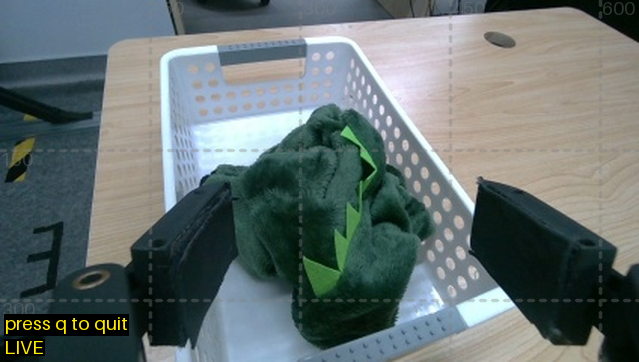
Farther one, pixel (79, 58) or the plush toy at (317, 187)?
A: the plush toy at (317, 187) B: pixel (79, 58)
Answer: B
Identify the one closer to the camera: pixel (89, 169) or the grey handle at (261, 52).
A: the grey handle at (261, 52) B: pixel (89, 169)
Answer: A
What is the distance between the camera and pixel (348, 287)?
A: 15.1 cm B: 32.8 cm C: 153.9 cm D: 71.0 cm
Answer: A
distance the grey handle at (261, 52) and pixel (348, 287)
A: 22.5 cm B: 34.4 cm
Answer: A
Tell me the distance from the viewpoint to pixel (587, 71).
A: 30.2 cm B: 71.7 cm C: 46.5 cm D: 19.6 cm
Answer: C
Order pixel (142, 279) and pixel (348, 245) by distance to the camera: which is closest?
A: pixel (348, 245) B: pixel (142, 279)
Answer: B
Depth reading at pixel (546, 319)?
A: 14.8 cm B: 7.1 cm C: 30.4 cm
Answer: B
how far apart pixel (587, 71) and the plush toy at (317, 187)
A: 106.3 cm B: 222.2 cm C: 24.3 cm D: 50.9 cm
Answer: D
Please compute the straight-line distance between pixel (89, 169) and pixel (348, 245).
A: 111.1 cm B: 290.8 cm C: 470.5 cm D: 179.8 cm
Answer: A
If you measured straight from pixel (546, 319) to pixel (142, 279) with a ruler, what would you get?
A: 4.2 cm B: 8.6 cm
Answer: B
